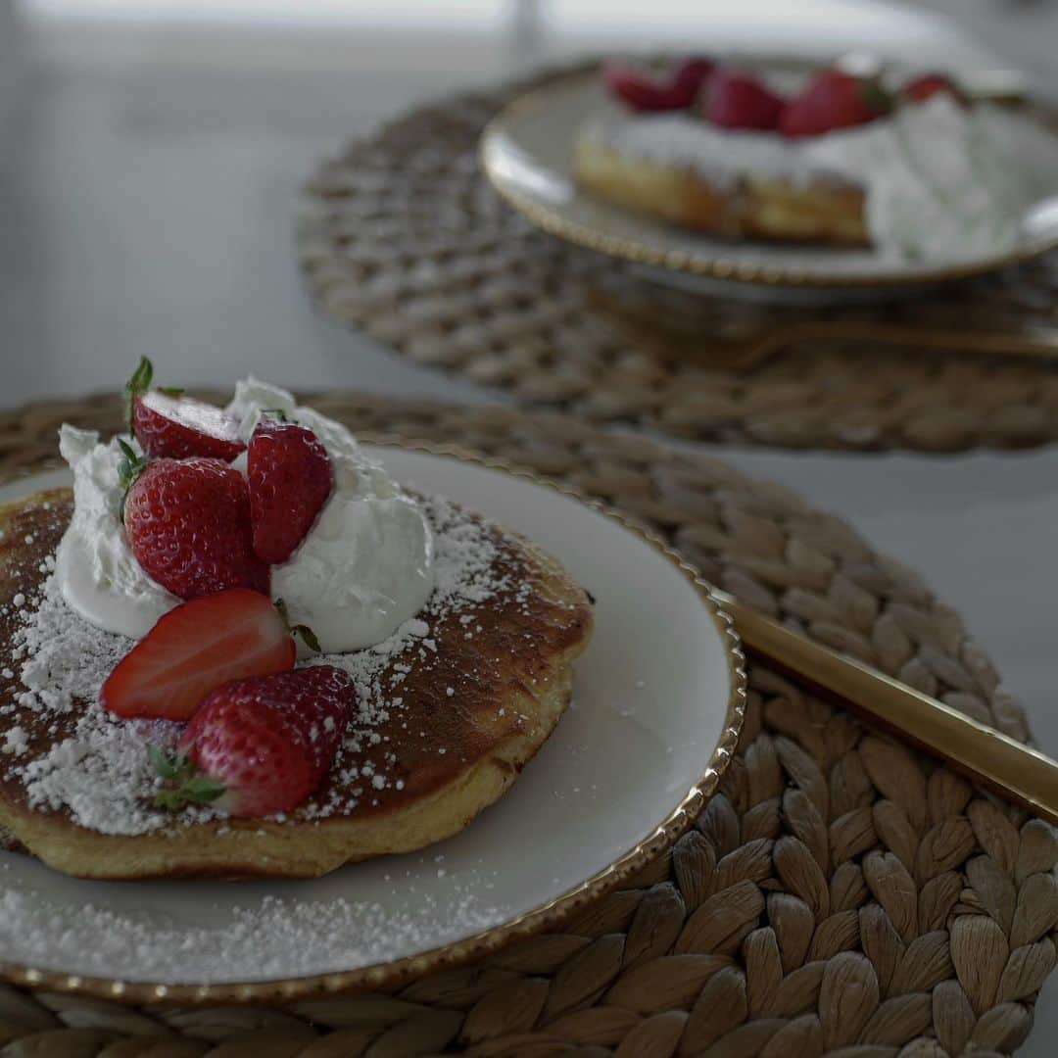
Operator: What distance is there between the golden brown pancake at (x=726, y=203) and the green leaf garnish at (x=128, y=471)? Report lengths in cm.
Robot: About 30.5cm
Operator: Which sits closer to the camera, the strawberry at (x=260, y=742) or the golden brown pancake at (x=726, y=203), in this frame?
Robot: The strawberry
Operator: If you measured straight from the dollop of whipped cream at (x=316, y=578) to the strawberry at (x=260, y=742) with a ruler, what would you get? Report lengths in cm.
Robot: About 4.8cm
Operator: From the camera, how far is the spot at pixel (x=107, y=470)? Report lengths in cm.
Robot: About 43.2cm
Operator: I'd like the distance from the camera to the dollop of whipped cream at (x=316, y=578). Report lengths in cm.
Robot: About 41.6cm
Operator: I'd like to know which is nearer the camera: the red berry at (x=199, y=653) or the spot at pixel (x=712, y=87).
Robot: The red berry at (x=199, y=653)
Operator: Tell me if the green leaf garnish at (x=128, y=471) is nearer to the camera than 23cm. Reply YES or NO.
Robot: NO
